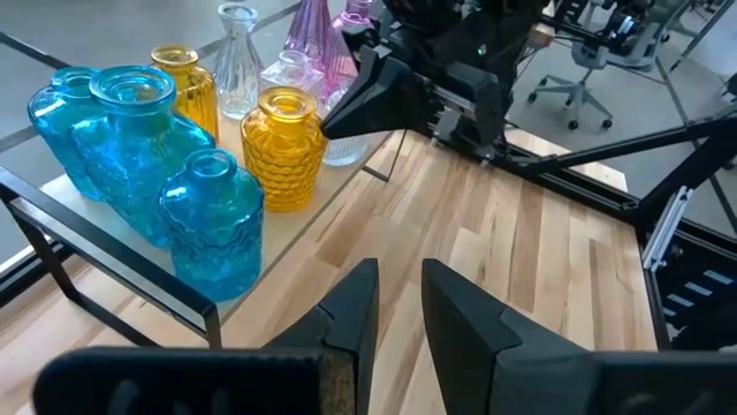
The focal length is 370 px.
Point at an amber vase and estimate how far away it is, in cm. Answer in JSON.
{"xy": [285, 143], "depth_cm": 30.3}
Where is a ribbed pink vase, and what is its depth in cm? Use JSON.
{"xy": [311, 23], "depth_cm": 45.7}
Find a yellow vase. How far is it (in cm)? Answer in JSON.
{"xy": [173, 57], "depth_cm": 30.8}
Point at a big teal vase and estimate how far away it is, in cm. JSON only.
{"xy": [136, 142], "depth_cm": 22.7}
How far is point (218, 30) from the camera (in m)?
2.65
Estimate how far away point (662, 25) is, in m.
2.64
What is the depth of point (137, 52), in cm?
222.5
